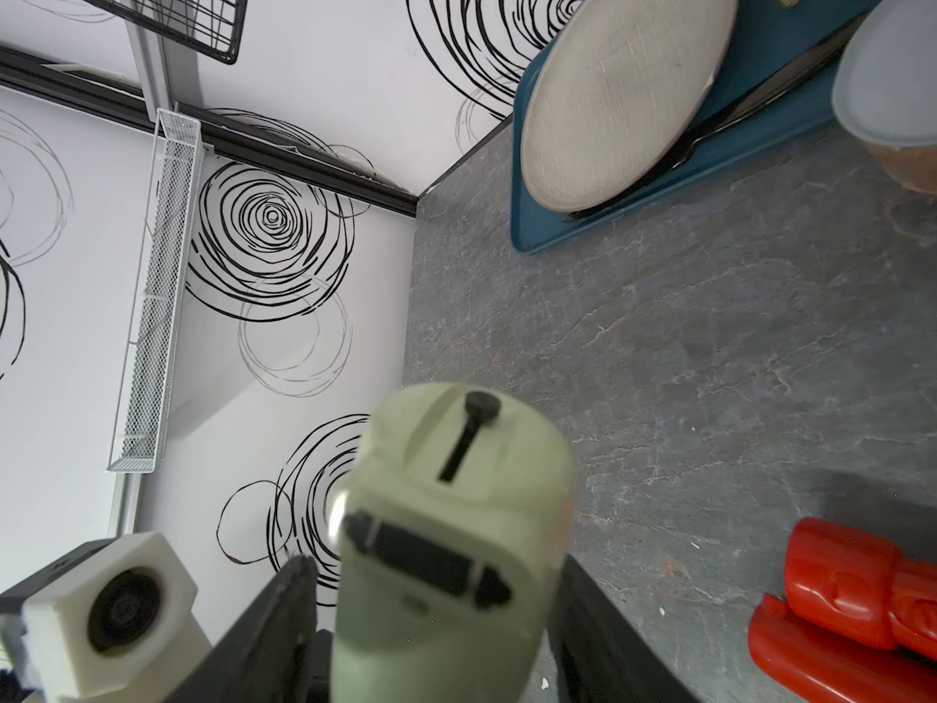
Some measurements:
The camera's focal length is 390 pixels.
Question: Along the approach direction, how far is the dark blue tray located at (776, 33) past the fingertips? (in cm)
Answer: 24.8 centimetres

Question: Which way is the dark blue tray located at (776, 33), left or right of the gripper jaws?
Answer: right

